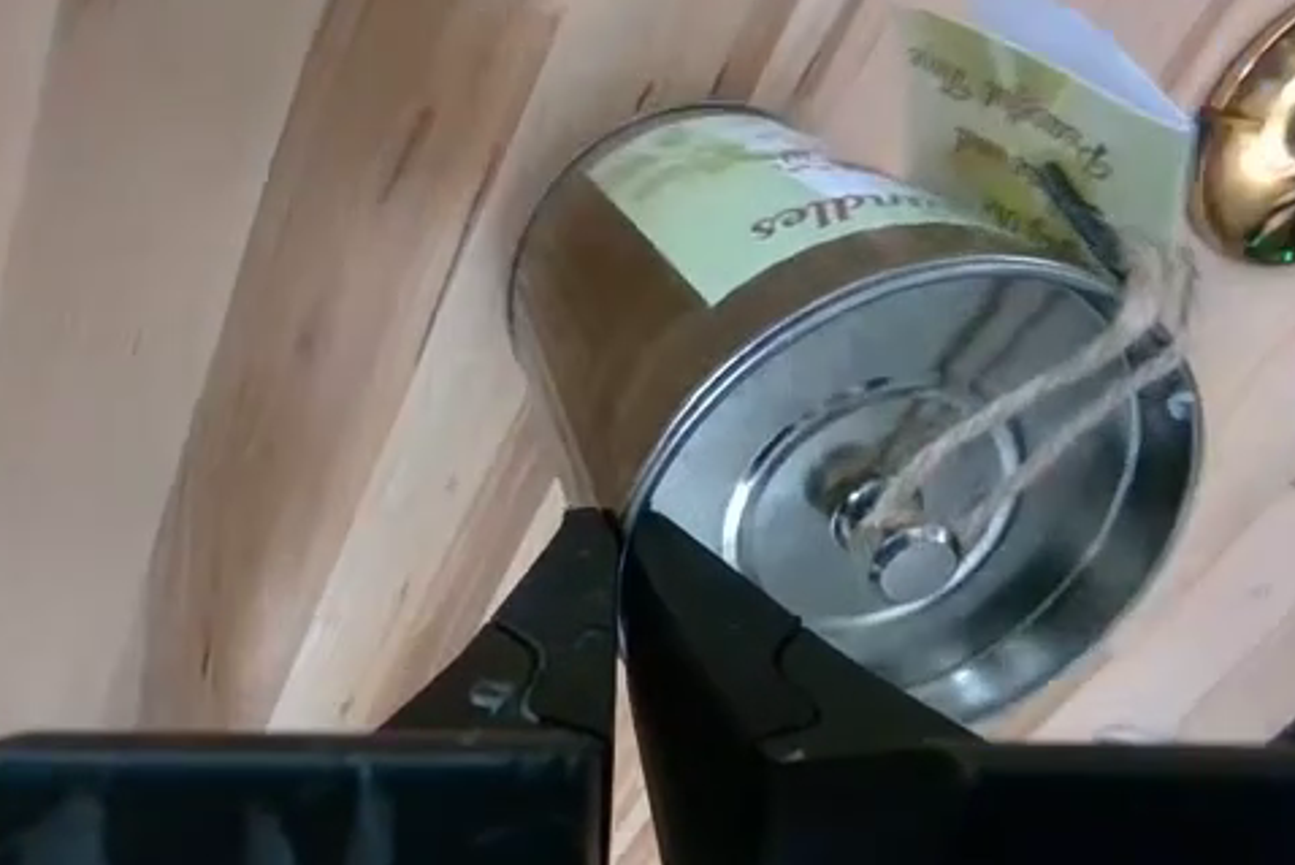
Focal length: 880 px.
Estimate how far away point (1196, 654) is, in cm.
30.4
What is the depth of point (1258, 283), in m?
0.232
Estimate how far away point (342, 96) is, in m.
0.174
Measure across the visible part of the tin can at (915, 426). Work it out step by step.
Physical size ~ 12.1 cm
Edge pixels: (537, 212), (1157, 564)
Size in the image = sqrt((1157 - 537)**2 + (564 - 212)**2) = 713 px
